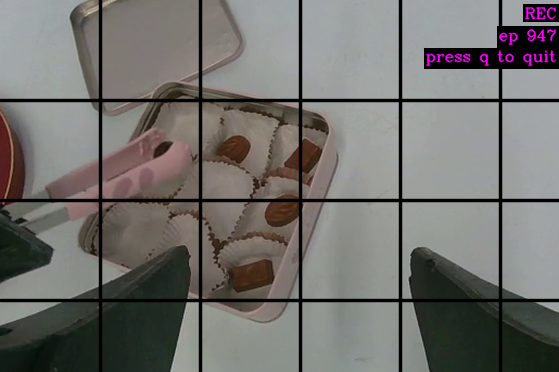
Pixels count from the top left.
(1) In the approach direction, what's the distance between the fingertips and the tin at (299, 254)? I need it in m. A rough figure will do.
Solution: Close to 0.11 m.
